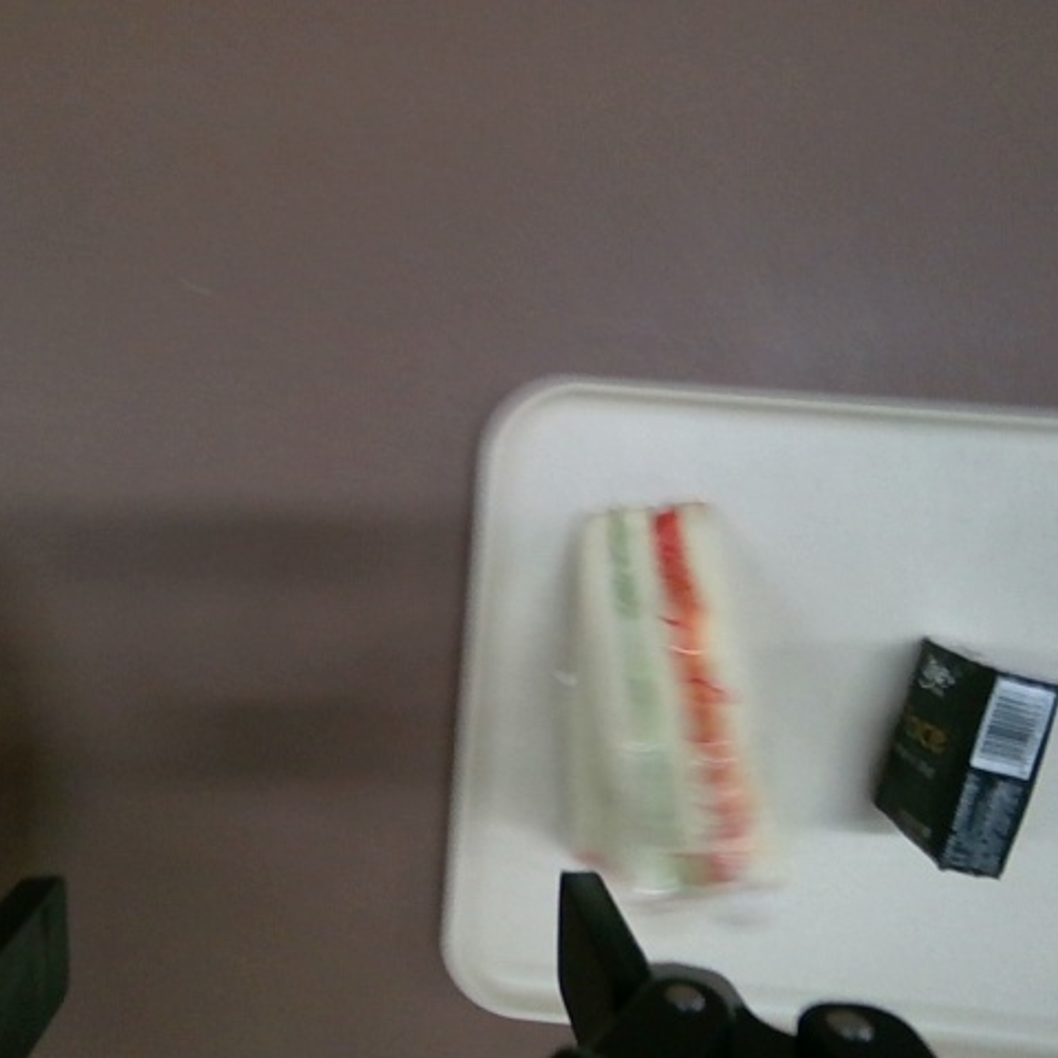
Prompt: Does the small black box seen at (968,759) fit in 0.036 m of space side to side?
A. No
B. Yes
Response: A

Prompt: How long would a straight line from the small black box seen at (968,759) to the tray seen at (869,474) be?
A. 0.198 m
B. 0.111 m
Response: B

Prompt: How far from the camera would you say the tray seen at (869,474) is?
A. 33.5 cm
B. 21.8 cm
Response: A

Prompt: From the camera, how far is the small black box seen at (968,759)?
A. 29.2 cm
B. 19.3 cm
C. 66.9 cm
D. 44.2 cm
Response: A

